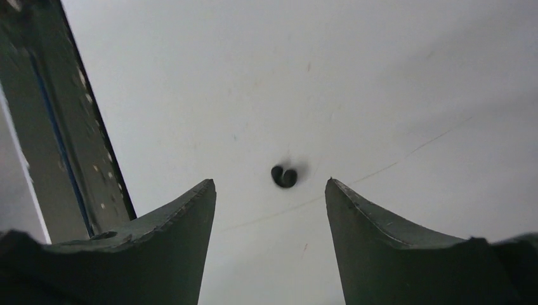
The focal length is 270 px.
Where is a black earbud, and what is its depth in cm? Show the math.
Position in the image: (285, 180)
Opposite edges: (271, 173), (296, 180)
Span in pixels = sqrt((296 - 271)^2 + (180 - 173)^2) = 26 px
Physical span ≈ 2.6 cm
Depth = focal length * physical span / span in pixels = 270 * 2.6 / 26 = 27.0 cm
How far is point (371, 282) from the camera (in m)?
0.083
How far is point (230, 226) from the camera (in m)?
0.287
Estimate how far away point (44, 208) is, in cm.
33.5
